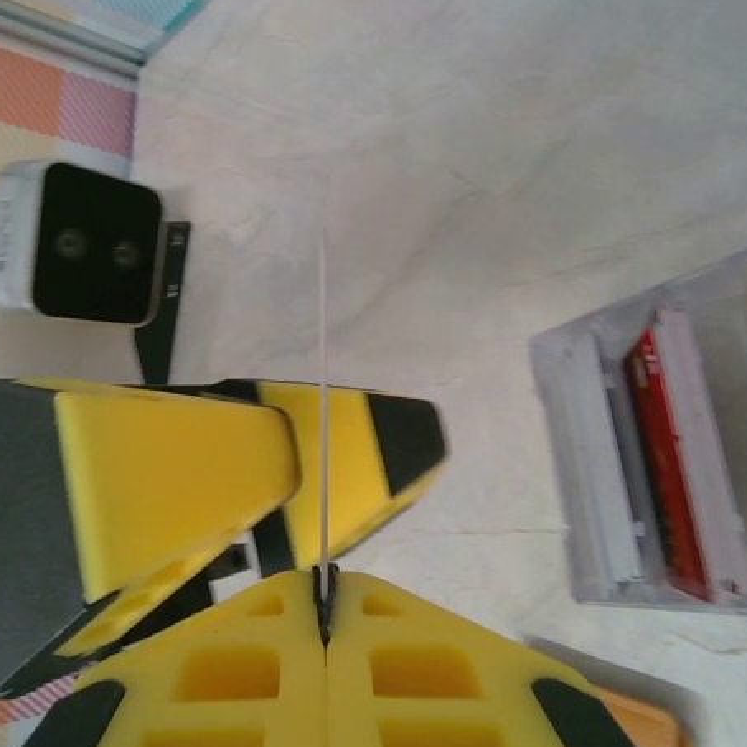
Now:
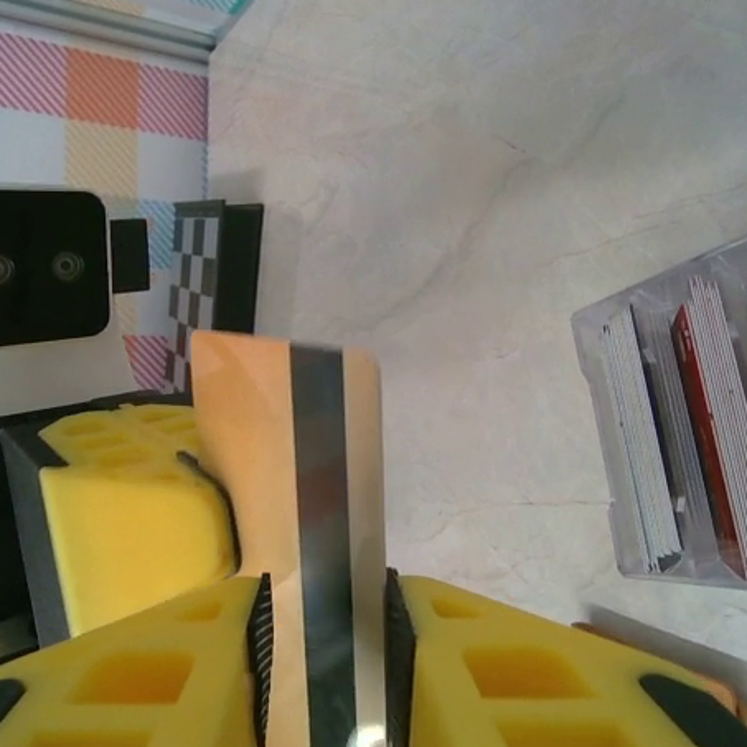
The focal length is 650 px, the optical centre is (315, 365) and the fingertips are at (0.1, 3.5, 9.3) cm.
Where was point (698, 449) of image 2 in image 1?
[650, 474]
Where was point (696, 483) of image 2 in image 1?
[650, 508]
